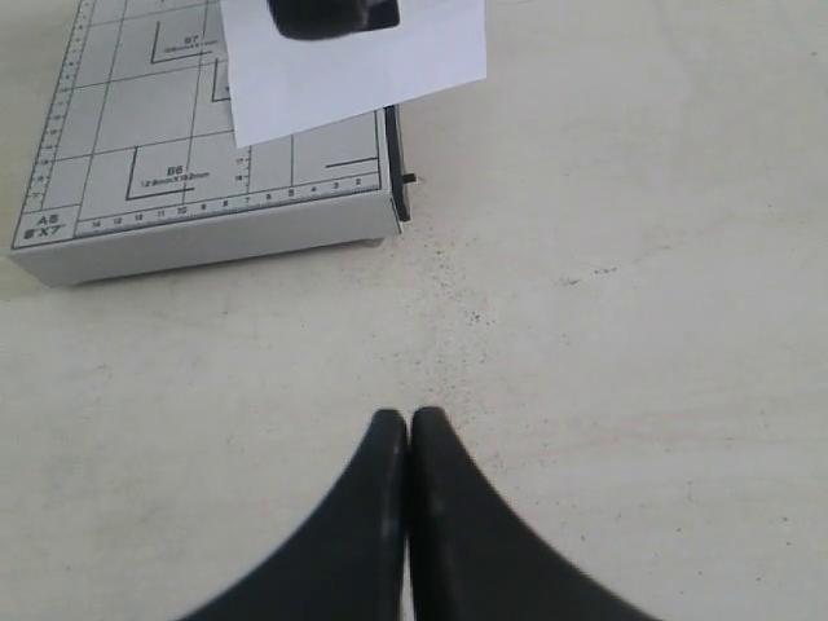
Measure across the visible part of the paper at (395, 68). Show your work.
True size ≈ 13.0 cm
Endpoints: (230, 73), (486, 66)
Apparent size = √((486 − 230)² + (73 − 66)²) = 256 px
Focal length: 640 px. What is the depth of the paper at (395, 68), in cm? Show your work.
Distance from the camera = focal length × true size / apparent size = 640 × 13.0 / 256 = 32.5 cm
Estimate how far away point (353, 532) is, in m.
0.076
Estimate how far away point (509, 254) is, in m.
0.292
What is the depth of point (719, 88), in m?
0.319
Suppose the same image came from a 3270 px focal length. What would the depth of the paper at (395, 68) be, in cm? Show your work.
Distance from the camera = focal length × true size / apparent size = 3270 × 13.0 / 256 = 166.1 cm
